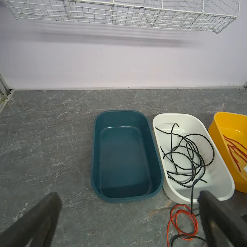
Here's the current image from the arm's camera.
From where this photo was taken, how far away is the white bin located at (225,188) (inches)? Estimated at 12.8 in.
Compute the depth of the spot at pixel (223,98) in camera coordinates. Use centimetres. I'd estimate 64.3 cm.
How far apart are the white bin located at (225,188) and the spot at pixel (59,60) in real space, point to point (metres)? It comes to 0.652 m.
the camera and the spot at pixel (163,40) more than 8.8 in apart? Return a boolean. true
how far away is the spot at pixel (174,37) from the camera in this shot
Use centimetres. It's roughly 54.4 cm from the lens.
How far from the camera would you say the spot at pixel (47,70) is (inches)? That's 22.0 in.
